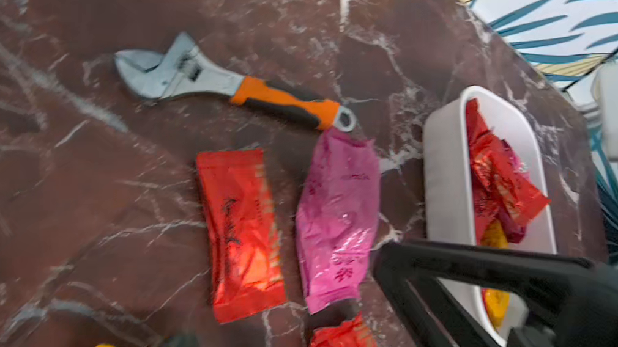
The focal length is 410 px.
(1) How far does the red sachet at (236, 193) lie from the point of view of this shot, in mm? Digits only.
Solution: 296
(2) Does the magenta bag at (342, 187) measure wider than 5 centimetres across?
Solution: Yes
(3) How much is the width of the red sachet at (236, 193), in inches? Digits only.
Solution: 1.9
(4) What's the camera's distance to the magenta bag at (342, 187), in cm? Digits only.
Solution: 32.4
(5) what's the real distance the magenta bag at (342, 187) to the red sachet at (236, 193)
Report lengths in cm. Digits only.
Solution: 8.1
